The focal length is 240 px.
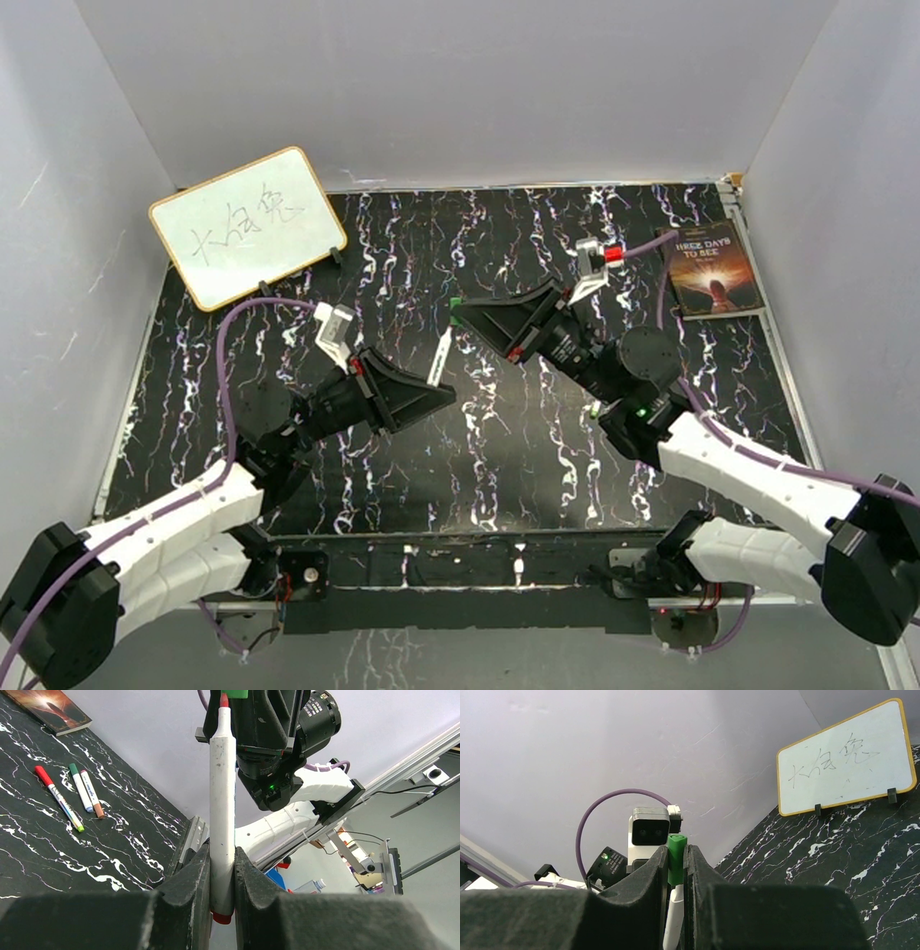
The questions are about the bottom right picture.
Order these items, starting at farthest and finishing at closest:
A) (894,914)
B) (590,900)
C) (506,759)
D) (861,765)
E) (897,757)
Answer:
(506,759), (861,765), (897,757), (894,914), (590,900)

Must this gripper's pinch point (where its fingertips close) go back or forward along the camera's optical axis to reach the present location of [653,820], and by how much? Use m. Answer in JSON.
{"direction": "forward", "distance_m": 0.108}

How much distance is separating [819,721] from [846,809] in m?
0.373

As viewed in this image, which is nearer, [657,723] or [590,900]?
[590,900]

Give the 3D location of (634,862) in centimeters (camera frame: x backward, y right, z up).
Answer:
(-25.9, -6.2, -4.4)

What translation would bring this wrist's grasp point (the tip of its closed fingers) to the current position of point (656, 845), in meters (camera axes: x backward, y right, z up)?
(-0.132, -0.033, -0.010)

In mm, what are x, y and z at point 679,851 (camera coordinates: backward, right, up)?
(-142, -6, -17)

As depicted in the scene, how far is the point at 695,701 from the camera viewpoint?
0.679 meters

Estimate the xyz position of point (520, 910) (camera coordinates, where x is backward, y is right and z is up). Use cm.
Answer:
(-3.2, -2.3, -1.2)

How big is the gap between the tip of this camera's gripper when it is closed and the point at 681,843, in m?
0.008

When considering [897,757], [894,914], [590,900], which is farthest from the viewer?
[897,757]

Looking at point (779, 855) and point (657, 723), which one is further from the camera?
point (657, 723)

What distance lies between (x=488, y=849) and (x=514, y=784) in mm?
202

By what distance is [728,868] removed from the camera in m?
0.717

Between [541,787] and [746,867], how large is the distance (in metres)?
0.616

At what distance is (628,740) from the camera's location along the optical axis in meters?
0.668

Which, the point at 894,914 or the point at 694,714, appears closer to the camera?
the point at 894,914

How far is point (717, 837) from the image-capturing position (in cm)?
79.3

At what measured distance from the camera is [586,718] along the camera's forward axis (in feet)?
2.075

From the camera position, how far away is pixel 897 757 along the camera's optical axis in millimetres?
467

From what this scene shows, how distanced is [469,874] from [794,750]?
0.967m

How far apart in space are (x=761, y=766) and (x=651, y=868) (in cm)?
73.8

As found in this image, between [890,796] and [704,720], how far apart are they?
0.494 metres

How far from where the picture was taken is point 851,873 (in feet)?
1.423

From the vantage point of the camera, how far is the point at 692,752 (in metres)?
0.711

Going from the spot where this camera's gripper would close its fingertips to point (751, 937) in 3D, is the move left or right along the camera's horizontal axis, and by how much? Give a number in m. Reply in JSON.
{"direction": "right", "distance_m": 0.016}

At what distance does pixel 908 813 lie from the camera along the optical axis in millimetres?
439
